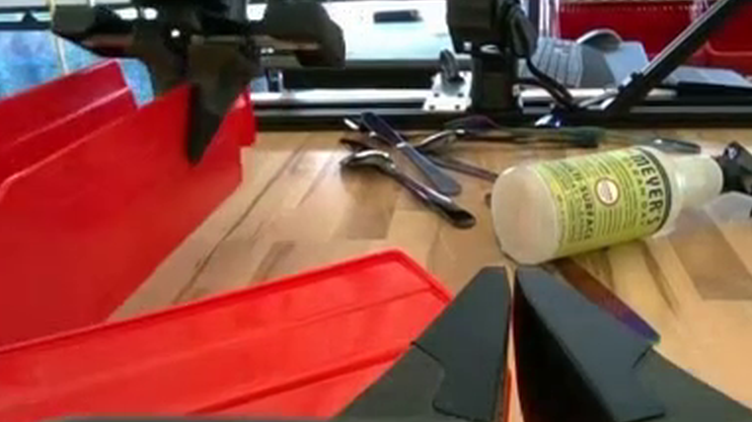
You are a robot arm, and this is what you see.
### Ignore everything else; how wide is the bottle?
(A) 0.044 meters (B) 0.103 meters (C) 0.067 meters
(C)

